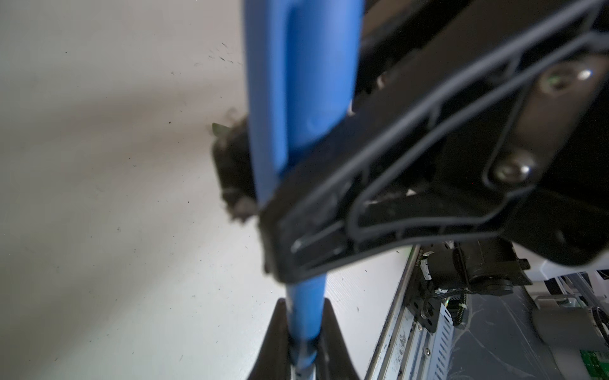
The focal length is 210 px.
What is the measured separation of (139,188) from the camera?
9.30 inches

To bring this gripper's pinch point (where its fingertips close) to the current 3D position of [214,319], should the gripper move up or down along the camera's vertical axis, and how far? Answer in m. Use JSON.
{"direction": "down", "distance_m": 0.078}

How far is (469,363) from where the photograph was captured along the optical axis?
374 millimetres

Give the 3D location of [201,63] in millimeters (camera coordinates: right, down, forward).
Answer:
(-169, -194, 350)

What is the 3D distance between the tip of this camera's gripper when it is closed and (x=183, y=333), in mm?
182

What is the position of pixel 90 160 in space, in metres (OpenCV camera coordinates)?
(-0.227, -0.029, 0.225)

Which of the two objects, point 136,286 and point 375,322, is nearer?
point 136,286

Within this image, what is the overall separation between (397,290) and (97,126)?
47.6 cm

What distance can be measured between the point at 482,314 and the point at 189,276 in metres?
0.565

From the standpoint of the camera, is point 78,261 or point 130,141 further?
point 130,141

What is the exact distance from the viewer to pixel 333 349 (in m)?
0.065

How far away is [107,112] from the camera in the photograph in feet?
0.825

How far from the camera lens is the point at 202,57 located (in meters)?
0.356

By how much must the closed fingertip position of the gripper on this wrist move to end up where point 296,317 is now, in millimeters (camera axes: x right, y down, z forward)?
(-1, -15, -32)

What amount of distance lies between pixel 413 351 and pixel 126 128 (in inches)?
19.41

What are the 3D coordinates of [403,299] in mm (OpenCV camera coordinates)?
(169, 176, 361)

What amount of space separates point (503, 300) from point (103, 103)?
0.837 m

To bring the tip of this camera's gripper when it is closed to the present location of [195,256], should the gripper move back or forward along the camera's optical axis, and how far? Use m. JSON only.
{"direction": "forward", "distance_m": 0.143}

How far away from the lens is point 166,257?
224 mm

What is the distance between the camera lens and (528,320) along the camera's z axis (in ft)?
1.735

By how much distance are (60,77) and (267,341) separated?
359 mm

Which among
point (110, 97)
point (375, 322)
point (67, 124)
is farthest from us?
point (375, 322)

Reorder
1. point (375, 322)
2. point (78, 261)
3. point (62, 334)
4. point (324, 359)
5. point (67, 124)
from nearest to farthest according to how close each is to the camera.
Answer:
point (324, 359) → point (62, 334) → point (78, 261) → point (67, 124) → point (375, 322)

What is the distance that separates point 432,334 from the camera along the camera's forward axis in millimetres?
358

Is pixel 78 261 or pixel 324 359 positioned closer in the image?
pixel 324 359

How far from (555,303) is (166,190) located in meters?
0.878

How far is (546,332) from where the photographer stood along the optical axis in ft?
1.680
